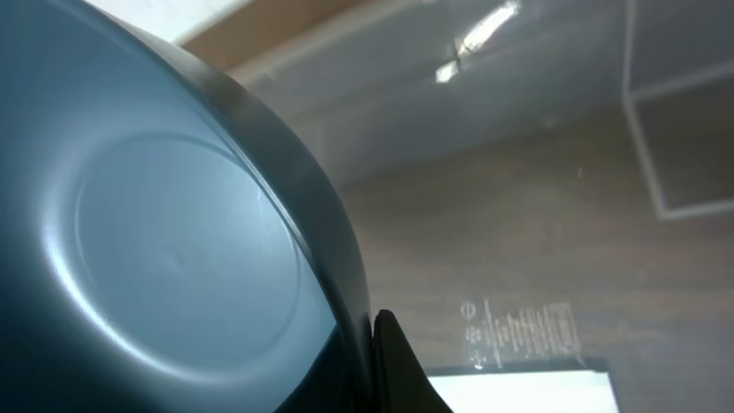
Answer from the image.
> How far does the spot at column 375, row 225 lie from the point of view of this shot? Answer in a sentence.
From the viewpoint of this photo, the spot at column 375, row 225 is 0.272 m away.
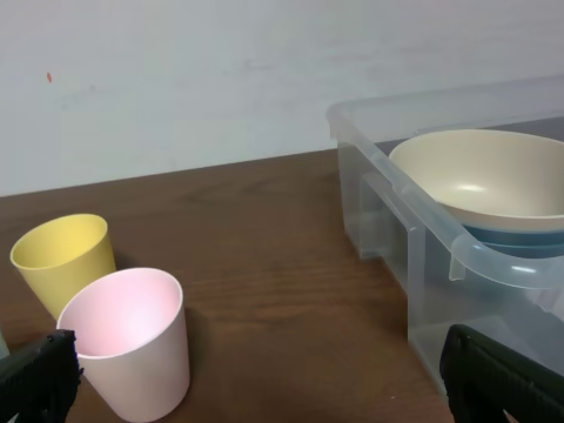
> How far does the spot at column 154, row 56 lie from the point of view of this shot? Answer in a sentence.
From the viewpoint of this photo, the spot at column 154, row 56 is 0.523 m away.
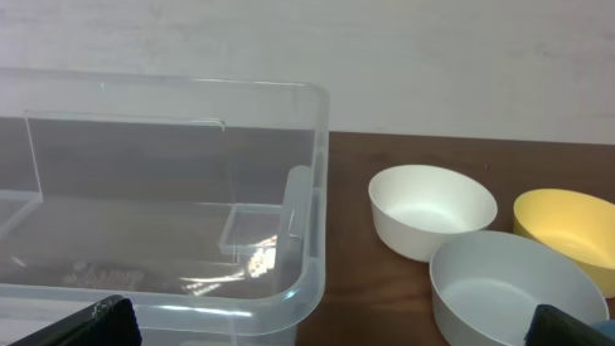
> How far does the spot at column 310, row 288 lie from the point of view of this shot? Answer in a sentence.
From the viewpoint of this photo, the spot at column 310, row 288 is 0.160 m away.
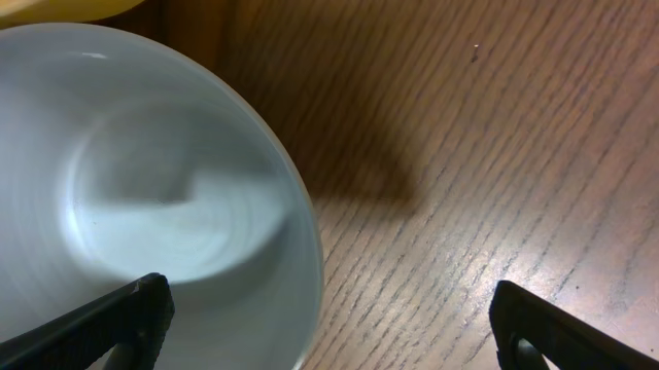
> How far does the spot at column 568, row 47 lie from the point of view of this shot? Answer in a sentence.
From the viewpoint of this photo, the spot at column 568, row 47 is 0.112 m away.
